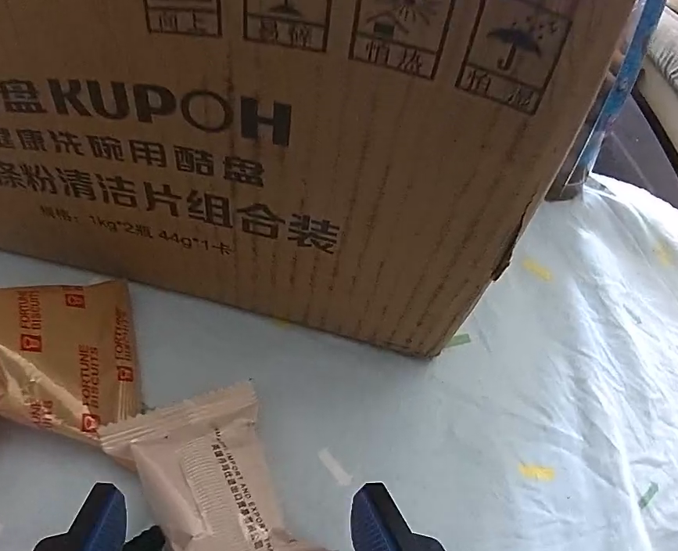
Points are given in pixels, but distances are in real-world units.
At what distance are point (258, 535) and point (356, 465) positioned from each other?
4.8cm

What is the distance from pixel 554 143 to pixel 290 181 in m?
0.064

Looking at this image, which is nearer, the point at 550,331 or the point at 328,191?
the point at 328,191

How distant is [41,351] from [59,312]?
0.016 metres

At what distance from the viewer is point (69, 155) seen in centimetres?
12.2

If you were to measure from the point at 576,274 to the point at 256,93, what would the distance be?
18.6cm

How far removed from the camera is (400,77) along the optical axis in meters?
0.091

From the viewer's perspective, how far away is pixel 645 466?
0.164 m

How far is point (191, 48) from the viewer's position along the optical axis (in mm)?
92

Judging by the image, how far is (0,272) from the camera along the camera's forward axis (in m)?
0.168

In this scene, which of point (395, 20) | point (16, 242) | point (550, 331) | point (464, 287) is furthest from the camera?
point (550, 331)

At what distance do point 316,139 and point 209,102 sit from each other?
26 mm

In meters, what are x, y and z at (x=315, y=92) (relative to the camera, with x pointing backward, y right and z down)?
(-0.097, -0.003, -0.039)

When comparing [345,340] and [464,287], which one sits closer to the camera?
[464,287]

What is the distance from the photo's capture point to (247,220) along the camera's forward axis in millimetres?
133

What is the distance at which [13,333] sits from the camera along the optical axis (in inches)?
4.54

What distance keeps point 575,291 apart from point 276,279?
0.148 meters

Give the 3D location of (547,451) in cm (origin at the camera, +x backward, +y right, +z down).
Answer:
(-16.1, 8.1, 6.1)

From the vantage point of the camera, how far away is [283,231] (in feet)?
0.439

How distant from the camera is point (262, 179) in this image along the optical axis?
0.120 metres

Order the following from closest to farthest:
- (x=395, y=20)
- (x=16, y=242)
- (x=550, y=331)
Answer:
(x=395, y=20), (x=16, y=242), (x=550, y=331)

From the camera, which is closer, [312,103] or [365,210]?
[312,103]

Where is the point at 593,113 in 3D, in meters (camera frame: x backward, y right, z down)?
(-0.213, 0.132, -0.086)
